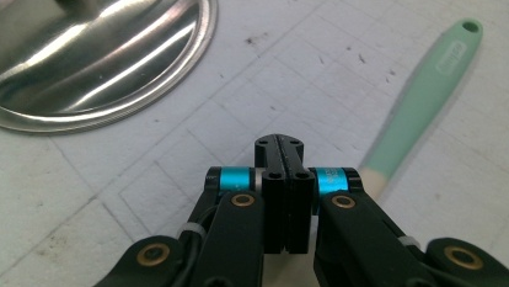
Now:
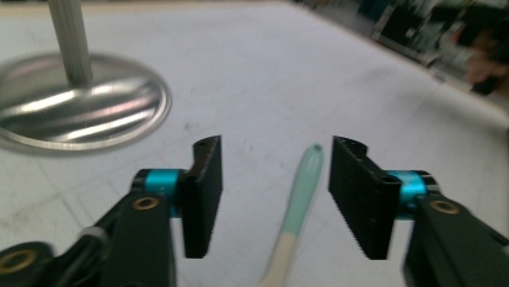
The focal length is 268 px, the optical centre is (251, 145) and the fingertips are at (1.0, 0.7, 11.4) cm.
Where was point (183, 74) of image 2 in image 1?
out of view
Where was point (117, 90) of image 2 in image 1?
[132, 4]
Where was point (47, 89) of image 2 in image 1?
[37, 32]
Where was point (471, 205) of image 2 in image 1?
out of view
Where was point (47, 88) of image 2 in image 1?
[36, 29]
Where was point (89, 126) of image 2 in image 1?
[108, 77]
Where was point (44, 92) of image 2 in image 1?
[36, 39]
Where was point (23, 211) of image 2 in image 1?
[59, 228]
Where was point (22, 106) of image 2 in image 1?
[13, 69]
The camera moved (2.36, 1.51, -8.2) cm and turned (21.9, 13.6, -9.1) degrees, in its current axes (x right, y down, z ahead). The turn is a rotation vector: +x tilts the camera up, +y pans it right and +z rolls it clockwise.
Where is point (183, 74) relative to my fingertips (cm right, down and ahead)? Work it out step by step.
In image 1: out of view, so can't triangulate
Depth by eye ≈ 30.0 cm
Right of the camera = (x - centre x) · depth / focal length = (183 - 251) · 30.0 / 268 = -7.6 cm
Down from the camera = (y - centre y) · depth / focal length = (74 - 145) · 30.0 / 268 = -7.9 cm
From the fingertips = (right, down, depth) - fingertips = (-7.6, -7.9, 30.0) - (1.0, 0.7, 11.4) = (-8.6, -8.6, 18.6) cm
Between the fingers? no
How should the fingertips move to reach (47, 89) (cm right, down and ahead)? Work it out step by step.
In image 1: (37, 32)
Lens distortion: small
Corrected for the turn = (37, 32) rotated by (-21.9, -13.6, 9.1) degrees = (-39, 87)
Shift in x = -39 - 47 = -86 px
Pixels from centre = -39 - 251 = -290 px
Depth = (focal length · move right - pixels from centre · move ahead) / shift = (268 · 2.36 - (-290) · (-8.2)) / (-86) = (632.48 - 2378) / (-86) = -1745.52 / (-86) = 20.3 cm
Right of the camera ≈ -15.6 cm
Down from the camera ≈ -4.3 cm
From the fingertips = (right, down, depth) - fingertips = (-15.6, -4.3, 20.3) - (1.0, 0.7, 11.4) = (-16.6, -5.0, 8.9) cm
Between the fingers? no
